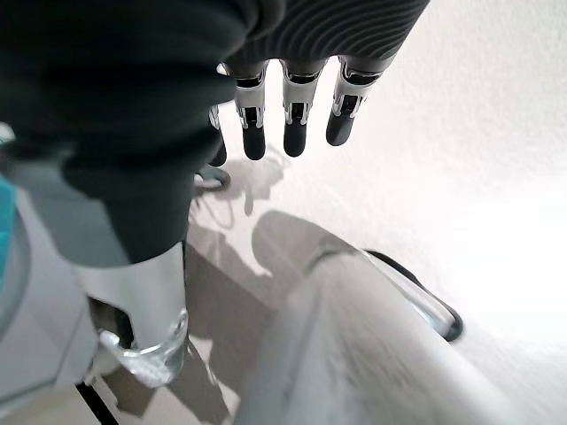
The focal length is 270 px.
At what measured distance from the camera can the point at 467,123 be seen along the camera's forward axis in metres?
0.51

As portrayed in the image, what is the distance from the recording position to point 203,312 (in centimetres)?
71.7

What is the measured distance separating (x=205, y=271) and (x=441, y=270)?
1.777 feet

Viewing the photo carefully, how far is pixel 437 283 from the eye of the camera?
51.0cm

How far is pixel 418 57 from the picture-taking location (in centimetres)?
55.2

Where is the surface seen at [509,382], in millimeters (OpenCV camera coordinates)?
(390, 278, 456)

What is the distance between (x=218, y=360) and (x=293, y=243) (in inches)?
14.22

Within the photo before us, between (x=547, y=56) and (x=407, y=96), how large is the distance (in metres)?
0.23

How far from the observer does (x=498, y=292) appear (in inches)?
18.50

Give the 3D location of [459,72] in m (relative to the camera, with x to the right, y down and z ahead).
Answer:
(0.348, -0.280, 0.521)

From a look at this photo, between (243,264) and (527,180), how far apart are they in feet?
1.94

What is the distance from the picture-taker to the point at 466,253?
496 mm

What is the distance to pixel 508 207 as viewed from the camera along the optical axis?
47.6cm

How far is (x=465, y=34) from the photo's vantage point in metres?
0.52

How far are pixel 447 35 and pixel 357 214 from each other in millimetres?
394

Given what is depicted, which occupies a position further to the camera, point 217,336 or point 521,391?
point 217,336

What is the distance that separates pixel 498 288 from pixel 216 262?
1.945ft

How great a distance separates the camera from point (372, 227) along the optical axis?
56.8 cm

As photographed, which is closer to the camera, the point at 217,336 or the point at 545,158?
the point at 545,158

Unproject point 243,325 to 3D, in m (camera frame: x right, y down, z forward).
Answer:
(-0.088, 0.269, 0.675)
